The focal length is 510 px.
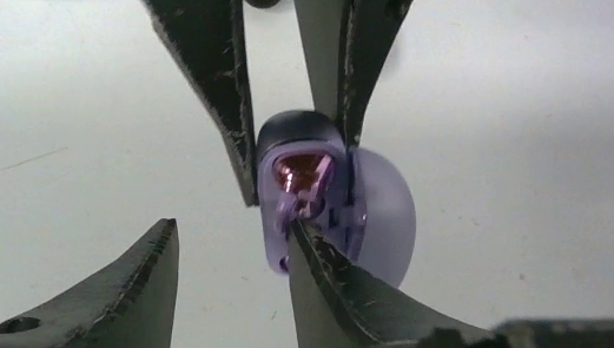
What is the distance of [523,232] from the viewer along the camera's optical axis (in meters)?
0.462

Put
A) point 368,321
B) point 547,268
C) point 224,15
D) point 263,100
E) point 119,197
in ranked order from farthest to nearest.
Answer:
1. point 547,268
2. point 263,100
3. point 119,197
4. point 224,15
5. point 368,321

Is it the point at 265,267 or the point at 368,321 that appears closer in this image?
the point at 368,321

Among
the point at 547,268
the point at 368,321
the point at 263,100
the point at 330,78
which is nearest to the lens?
the point at 368,321

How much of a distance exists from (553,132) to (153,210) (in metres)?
0.357

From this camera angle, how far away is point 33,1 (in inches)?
16.03

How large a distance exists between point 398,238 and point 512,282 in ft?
1.131

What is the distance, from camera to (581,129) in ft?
1.601

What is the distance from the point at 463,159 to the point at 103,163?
308 millimetres

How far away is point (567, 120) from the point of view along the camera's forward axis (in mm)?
486

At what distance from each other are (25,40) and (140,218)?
18.3 centimetres

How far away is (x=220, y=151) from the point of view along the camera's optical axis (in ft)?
1.379

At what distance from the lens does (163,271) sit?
0.107 metres

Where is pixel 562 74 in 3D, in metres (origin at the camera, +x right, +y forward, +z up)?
(0.228, 0.493, 0.090)

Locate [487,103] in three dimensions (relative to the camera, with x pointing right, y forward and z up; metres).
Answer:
(0.157, 0.474, 0.063)

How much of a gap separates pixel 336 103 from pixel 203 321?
0.292 metres

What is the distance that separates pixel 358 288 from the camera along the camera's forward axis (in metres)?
0.094

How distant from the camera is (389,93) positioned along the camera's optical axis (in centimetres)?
45.7

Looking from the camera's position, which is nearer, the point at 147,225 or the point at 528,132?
the point at 147,225

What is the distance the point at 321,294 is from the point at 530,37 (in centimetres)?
47.0

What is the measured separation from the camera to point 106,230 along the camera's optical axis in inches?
15.45

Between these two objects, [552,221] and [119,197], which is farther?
[552,221]

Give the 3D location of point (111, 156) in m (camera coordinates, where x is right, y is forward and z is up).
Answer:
(-0.162, 0.401, 0.015)
